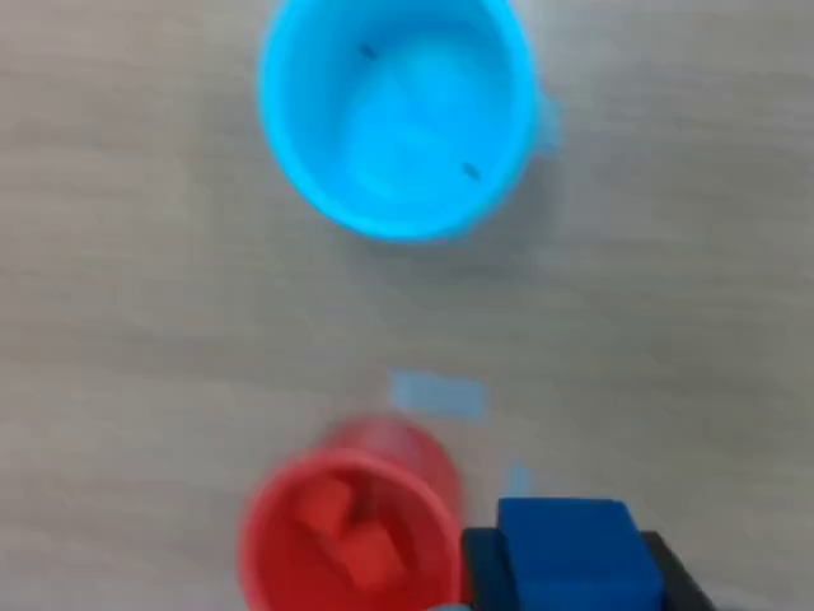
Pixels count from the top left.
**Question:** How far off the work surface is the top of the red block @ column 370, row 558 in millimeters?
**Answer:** Its top is 31 mm up.

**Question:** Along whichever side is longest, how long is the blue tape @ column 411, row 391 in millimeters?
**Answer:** Around 46 mm, longest side.

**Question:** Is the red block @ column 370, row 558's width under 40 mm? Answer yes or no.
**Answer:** Yes.

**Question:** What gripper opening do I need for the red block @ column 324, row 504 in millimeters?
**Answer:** About 24 mm across.

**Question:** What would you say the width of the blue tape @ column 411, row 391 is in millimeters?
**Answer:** Somewhere near 19 mm.

